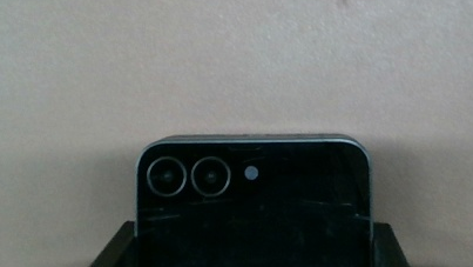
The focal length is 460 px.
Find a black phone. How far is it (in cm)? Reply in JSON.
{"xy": [254, 226], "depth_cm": 13.3}
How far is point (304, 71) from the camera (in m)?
0.155
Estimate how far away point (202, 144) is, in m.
0.135
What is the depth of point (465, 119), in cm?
15.0
